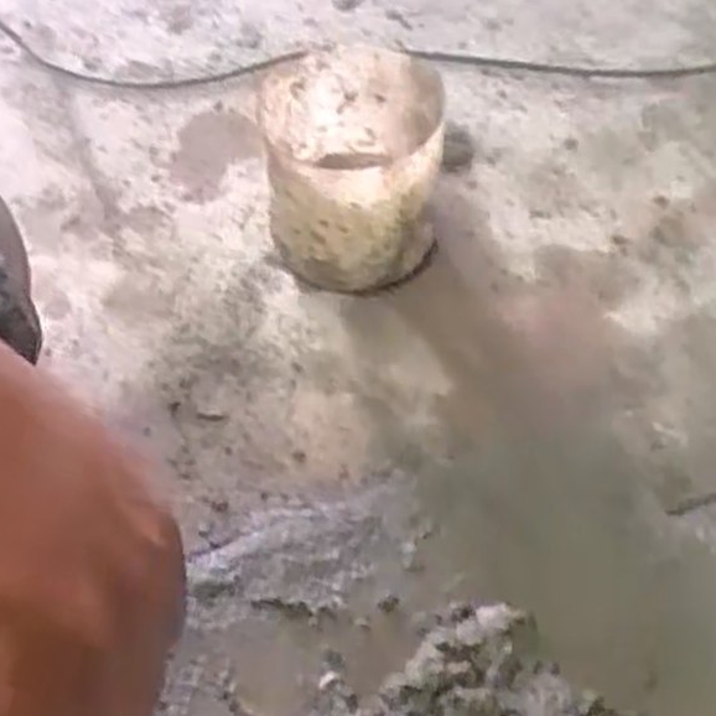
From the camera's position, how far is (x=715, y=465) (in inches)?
29.41

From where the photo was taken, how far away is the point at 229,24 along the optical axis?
3.557ft

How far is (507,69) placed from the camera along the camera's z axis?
102.1cm

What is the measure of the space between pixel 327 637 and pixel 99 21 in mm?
793

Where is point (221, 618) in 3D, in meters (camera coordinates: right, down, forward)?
(-0.095, 0.180, 0.669)

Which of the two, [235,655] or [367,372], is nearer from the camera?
[235,655]

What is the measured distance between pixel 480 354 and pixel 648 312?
0.16m

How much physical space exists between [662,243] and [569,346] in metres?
0.17

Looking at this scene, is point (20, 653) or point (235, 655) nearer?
point (20, 653)

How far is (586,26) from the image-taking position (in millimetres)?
1095

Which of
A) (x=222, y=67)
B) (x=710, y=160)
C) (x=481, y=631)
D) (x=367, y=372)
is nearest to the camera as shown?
(x=481, y=631)

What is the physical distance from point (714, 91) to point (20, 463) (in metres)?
1.00

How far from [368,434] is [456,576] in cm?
14.5

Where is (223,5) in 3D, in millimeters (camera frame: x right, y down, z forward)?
(-156, -409, 1072)

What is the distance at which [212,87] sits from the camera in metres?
1.02

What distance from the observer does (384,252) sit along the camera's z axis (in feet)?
2.72

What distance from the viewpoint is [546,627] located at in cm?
65.8

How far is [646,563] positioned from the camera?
2.258ft

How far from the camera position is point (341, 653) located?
64.8 cm

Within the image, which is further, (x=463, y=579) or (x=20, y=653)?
(x=463, y=579)

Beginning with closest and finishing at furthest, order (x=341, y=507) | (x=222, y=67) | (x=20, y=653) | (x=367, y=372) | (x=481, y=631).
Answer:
1. (x=20, y=653)
2. (x=481, y=631)
3. (x=341, y=507)
4. (x=367, y=372)
5. (x=222, y=67)

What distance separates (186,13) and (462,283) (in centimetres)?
49.4

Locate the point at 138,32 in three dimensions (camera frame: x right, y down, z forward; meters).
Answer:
(-0.257, -0.380, 1.083)
